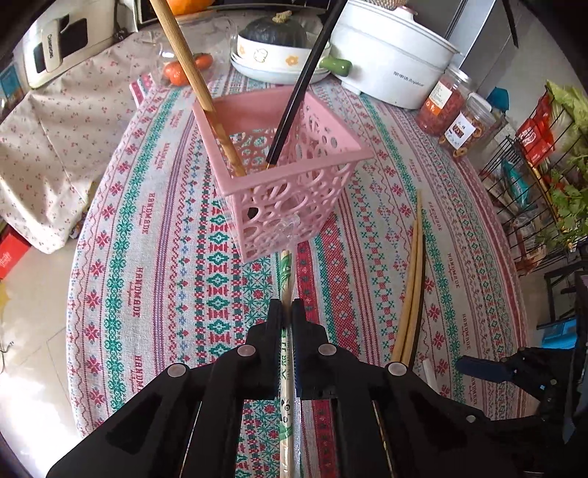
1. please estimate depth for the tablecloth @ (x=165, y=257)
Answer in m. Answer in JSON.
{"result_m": 0.167}
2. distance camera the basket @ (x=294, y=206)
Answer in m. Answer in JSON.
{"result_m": 0.127}
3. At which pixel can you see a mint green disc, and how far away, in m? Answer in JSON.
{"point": null, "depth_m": null}
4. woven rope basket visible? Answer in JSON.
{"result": false}
